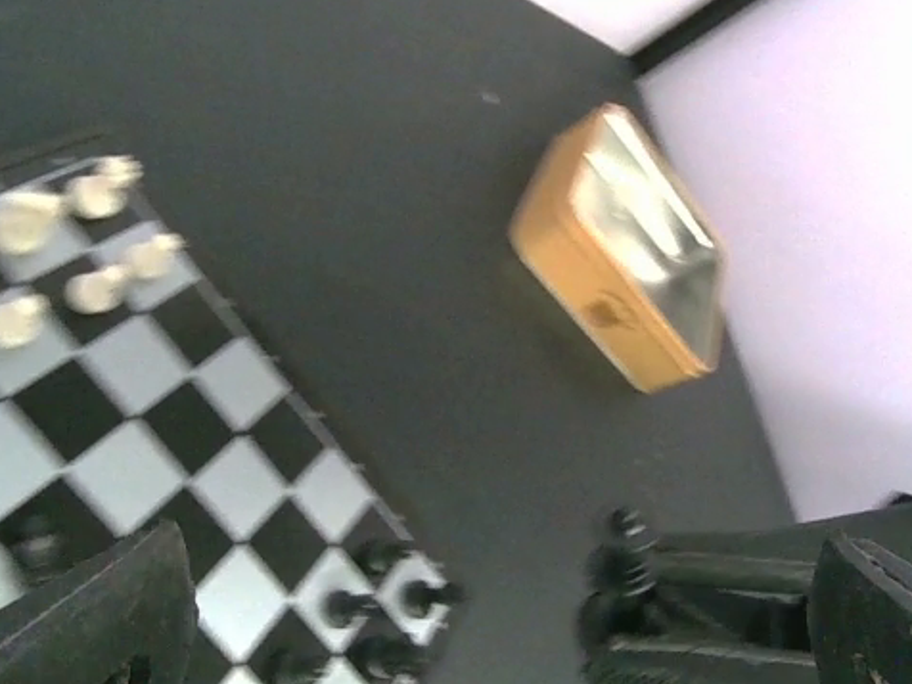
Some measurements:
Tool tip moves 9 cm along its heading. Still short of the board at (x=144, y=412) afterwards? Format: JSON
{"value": true}

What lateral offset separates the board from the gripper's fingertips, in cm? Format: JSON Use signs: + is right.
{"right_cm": -14.0}

